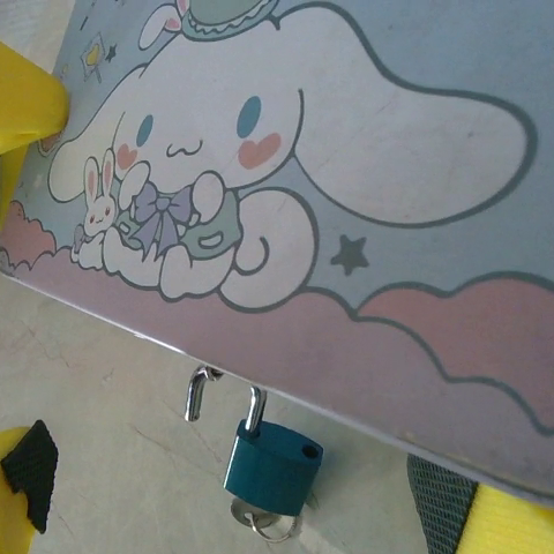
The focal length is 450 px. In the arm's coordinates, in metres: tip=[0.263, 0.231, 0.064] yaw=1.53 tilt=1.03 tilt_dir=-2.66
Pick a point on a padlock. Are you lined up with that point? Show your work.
Padlock: at (272, 465)
Going straight down, the gripper lands at: (351, 450)
Offset right in the picture ≈ -0.016 m
Offset up in the picture ≈ -0.004 m
Picture right, in the arm's axes = (cos(yaw), sin(yaw)) = (cos(1.53), sin(1.53)) = (0.041, 0.999)
Picture up, in the arm's axes = (-sin(yaw), cos(yaw)) = (-0.999, 0.041)
Move = offset right × picture right + offset up × picture up = -0.016 × (0.041, 0.999) + (-0.004) × (-0.999, 0.041) = (0.003, -0.016) m
New position = tip + move = (0.263, 0.231) + (0.003, -0.016) = (0.266, 0.215) m
Length of the move = √(0.003² + (-0.016)²) = 0.016 m
Lined up (within 0.02 m)? 0.016 < 0.02, so yes
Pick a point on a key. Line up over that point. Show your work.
Key: at (242, 513)
Going straight down, the gripper lands at: (351, 450)
Offset right in the picture ≈ -0.041 m
Offset up in the picture ≈ -0.019 m
Picture right, in the arm's axes = (cos(yaw), sin(yaw)) = (cos(1.53), sin(1.53)) = (0.041, 0.999)
Picture up, in the arm's axes = (-sin(yaw), cos(yaw)) = (-0.999, 0.041)
Move = offset right × picture right + offset up × picture up = -0.041 × (0.041, 0.999) + (-0.019) × (-0.999, 0.041) = (0.017, -0.042) m
New position = tip + move = (0.263, 0.231) + (0.017, -0.042) = (0.280, 0.189) m
Length of the move = √(0.017² + (-0.042)²) = 0.045 m
Lined up already (within 0.02 m)? 0.045 ≥ 0.02, so no
